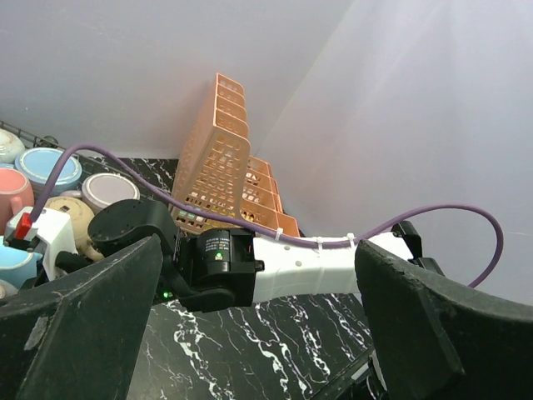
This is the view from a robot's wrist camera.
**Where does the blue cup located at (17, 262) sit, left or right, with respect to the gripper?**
It's left for the blue cup located at (17, 262).

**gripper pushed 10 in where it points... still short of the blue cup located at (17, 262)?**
No

